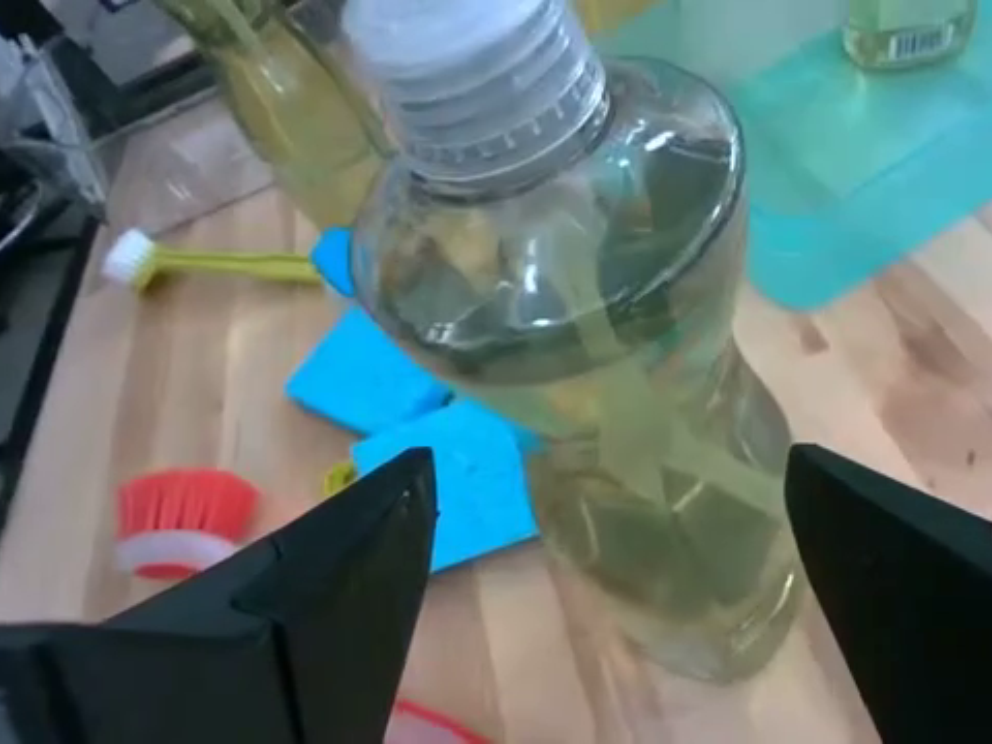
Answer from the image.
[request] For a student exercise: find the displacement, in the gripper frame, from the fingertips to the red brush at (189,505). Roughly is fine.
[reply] left: 18 centimeters, down: 11 centimeters and forward: 17 centimeters
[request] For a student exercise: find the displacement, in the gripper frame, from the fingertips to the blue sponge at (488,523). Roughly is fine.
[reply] left: 4 centimeters, down: 10 centimeters and forward: 14 centimeters
